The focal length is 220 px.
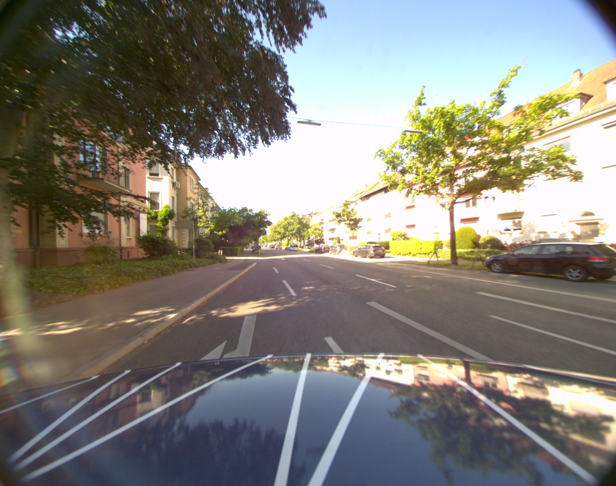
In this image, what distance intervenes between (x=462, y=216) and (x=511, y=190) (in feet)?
39.9

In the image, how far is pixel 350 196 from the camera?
2391 inches

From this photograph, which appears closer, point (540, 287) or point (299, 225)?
point (540, 287)

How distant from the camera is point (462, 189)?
52.1 feet

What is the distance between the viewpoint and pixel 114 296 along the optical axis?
22.4 feet

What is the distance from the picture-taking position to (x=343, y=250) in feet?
99.9

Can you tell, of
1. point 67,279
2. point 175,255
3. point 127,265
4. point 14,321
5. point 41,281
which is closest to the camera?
point 14,321

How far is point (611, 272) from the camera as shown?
7.44 metres

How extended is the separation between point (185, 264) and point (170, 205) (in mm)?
16656

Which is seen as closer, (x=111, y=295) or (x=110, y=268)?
(x=111, y=295)

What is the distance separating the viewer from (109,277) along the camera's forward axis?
314 inches

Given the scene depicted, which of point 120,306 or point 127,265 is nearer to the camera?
point 120,306

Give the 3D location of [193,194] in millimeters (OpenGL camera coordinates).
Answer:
(-16804, 7350, -31425)

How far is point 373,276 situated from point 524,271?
6.50 m

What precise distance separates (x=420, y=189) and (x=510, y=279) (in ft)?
26.9

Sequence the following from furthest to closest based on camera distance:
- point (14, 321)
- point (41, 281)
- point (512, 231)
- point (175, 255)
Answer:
point (512, 231)
point (175, 255)
point (41, 281)
point (14, 321)

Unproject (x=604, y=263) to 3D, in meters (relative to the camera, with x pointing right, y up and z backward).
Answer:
(10.34, -0.62, -7.58)

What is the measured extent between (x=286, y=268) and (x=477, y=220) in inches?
879

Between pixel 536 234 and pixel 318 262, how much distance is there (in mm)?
19080

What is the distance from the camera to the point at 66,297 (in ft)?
19.3

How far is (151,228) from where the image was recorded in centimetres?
2458

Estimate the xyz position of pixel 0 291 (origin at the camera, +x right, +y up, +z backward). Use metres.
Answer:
(-7.02, -1.04, -4.92)

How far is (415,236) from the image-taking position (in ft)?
97.4
